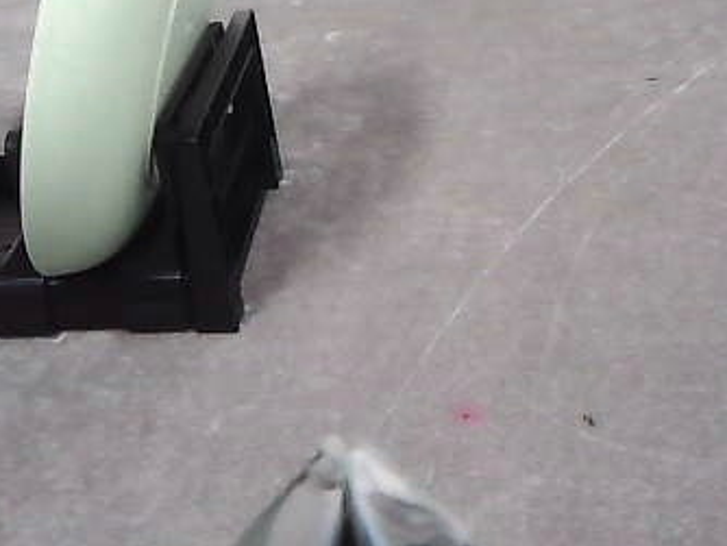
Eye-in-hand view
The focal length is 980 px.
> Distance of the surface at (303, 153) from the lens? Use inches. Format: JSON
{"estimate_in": 18.4}
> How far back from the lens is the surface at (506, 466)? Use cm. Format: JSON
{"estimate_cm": 28.5}
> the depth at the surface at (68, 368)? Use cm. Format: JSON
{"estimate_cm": 34.5}
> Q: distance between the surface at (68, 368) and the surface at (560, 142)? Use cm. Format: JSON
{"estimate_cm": 23.8}
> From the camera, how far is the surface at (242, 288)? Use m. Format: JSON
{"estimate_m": 0.378}
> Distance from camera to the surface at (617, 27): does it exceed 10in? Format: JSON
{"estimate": true}
